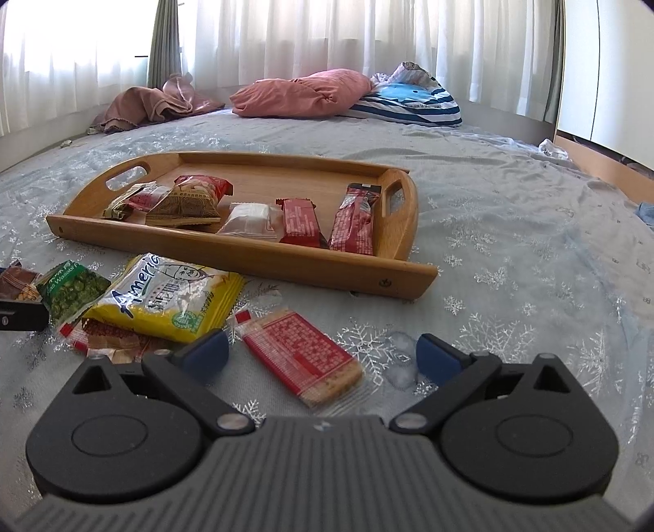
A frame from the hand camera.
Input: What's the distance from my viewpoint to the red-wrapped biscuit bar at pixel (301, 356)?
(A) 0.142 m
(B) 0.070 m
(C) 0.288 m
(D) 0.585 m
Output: A
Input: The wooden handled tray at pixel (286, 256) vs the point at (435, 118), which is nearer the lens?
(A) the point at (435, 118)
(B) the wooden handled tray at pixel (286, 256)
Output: B
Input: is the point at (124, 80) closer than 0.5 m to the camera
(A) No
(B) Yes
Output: A
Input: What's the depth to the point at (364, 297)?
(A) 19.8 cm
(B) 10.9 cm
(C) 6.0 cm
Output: A
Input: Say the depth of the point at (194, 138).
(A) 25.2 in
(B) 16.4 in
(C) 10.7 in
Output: A
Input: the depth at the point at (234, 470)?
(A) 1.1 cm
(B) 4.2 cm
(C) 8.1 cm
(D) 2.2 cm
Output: B
